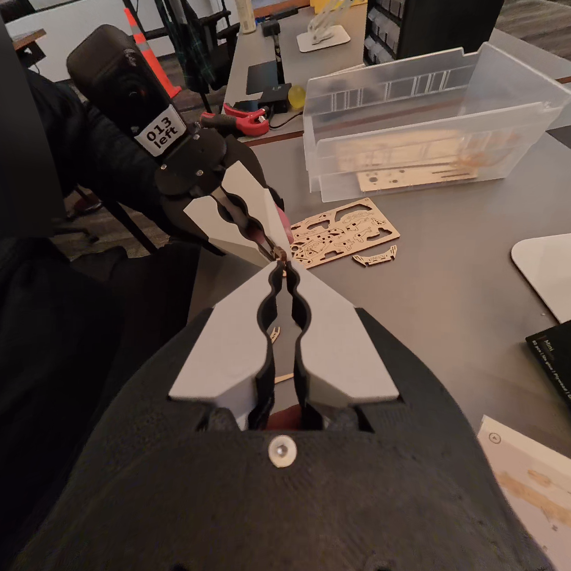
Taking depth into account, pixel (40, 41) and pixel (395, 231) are 574.9 cm apart.
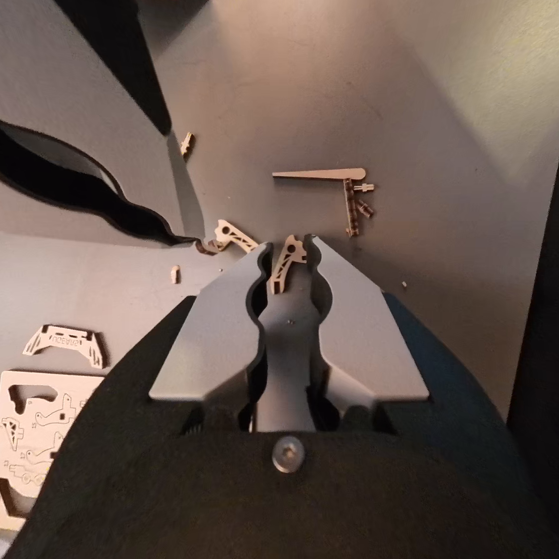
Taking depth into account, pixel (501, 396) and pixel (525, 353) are 2.4 cm apart.
